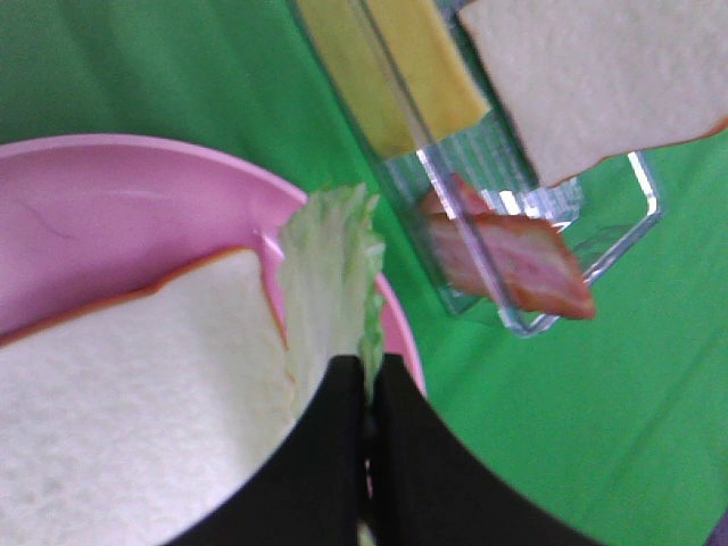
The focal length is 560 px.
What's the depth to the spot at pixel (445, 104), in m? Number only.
0.205
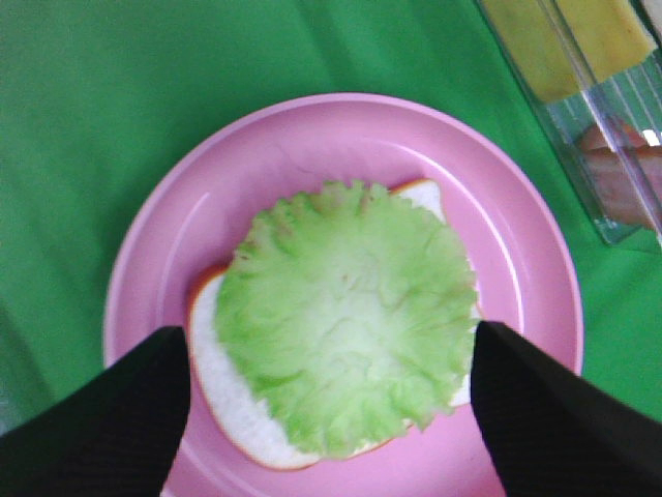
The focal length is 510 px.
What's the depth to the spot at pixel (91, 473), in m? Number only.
0.073
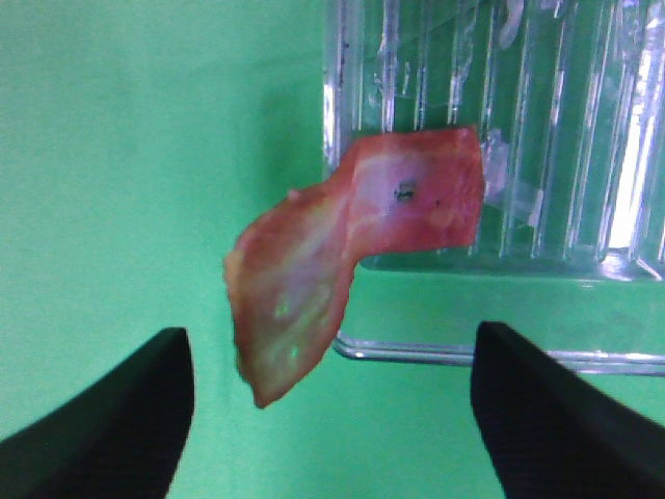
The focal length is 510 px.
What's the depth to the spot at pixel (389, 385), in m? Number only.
0.209
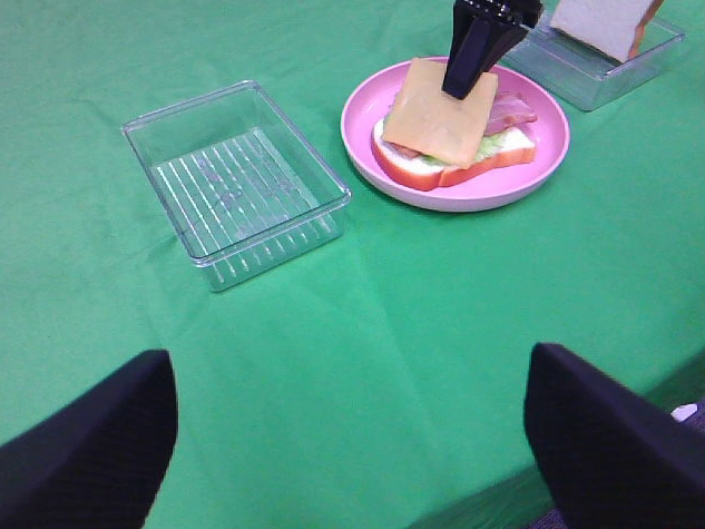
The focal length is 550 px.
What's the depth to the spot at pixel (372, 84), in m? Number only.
0.553
